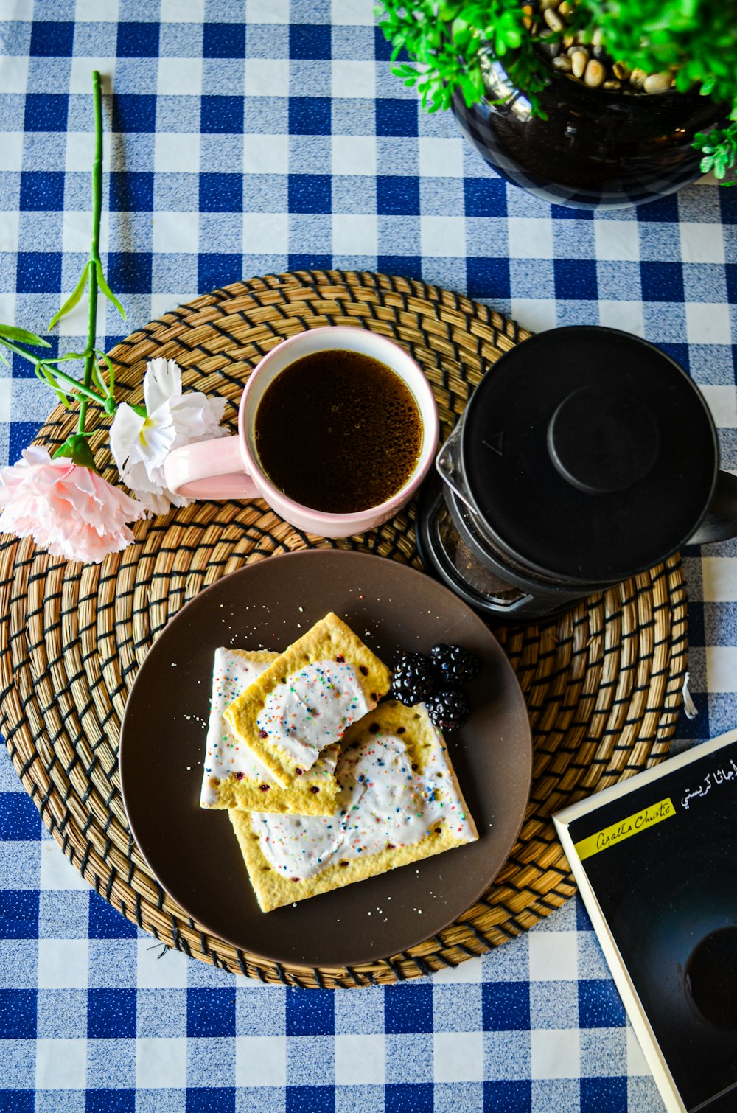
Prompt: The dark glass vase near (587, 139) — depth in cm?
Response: 55.8 cm

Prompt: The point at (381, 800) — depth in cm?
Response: 58.9 cm

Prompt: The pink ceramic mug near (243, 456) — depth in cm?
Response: 54.5 cm

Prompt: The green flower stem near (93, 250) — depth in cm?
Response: 61.8 cm

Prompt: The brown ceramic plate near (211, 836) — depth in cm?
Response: 59.1 cm

